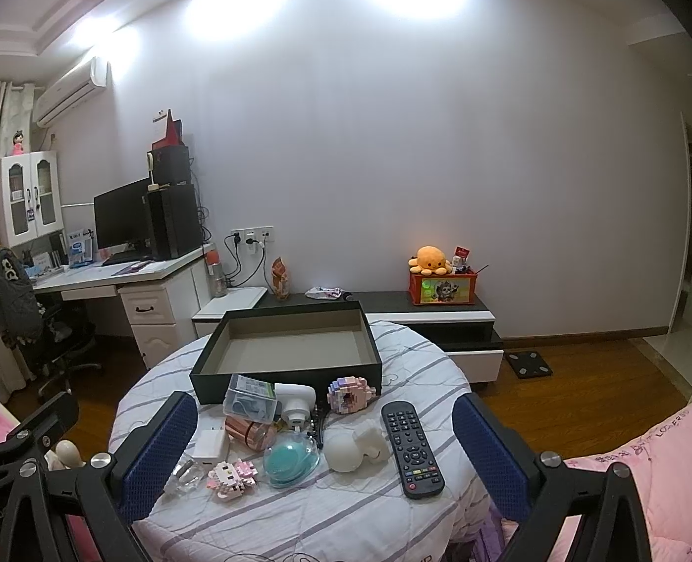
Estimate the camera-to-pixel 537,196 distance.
149 centimeters
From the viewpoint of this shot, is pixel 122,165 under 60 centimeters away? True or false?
false
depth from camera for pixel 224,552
18 centimeters
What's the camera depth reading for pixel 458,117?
140 centimeters
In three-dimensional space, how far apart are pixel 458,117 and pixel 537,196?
64 centimeters
